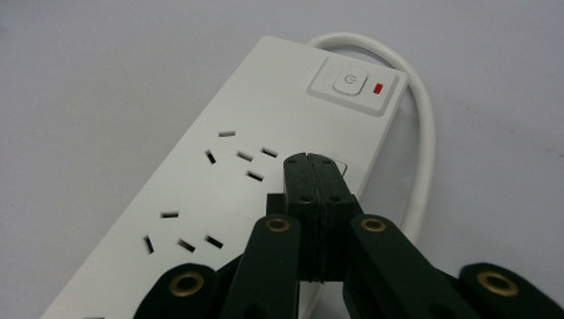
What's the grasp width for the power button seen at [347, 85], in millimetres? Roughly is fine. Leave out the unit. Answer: 13
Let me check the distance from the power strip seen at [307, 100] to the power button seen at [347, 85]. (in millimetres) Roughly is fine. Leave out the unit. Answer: 21
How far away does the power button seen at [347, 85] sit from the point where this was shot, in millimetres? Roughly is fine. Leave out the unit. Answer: 140
